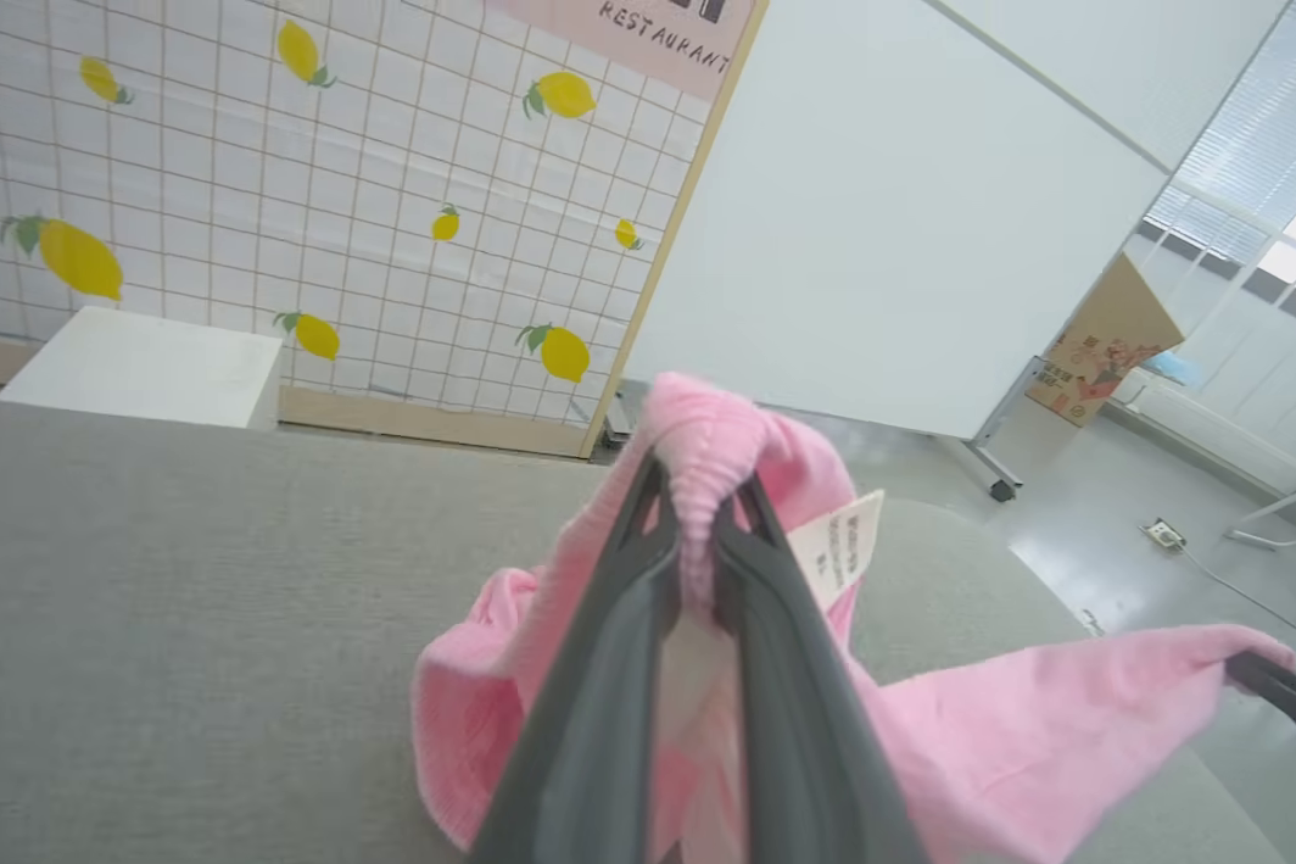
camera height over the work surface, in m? 0.259
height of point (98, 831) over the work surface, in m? 0.000
